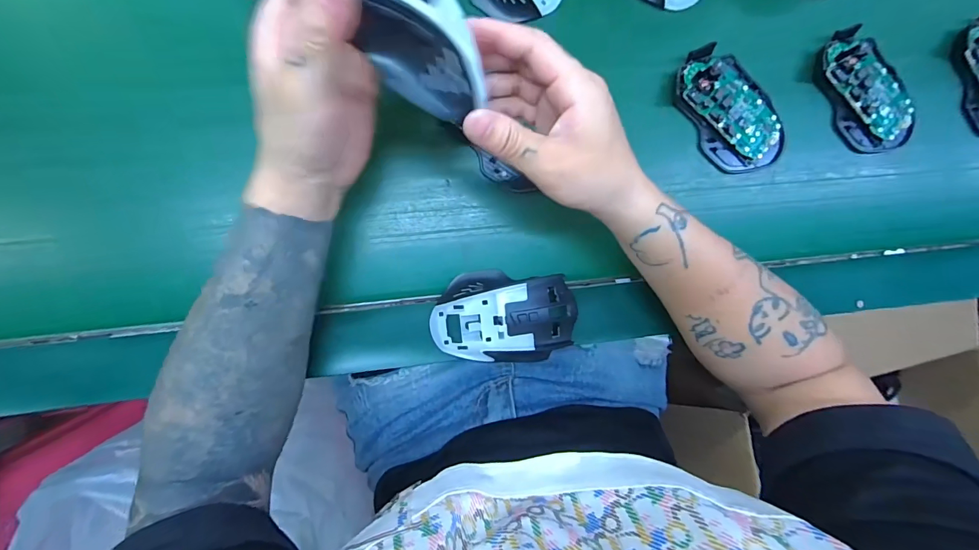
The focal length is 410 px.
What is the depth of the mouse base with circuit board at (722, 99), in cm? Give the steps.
Endpoints: (691, 51), (759, 168)
Real size ~ 11.7 cm
Size in pixels = sqrt((759 - 691)**2 + (168 - 51)**2) = 135 px
Distance from the camera = focal length * real size / size in pixels = 410 * 11.7 / 135 = 35.5 cm
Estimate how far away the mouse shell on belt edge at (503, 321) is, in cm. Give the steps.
Endpoints: (431, 313), (578, 313)
Real size ~ 11.9 cm
Size in pixels = 578 - 431 = 147 px
Distance from the camera = focal length * real size / size in pixels = 410 * 11.9 / 147 = 33.2 cm
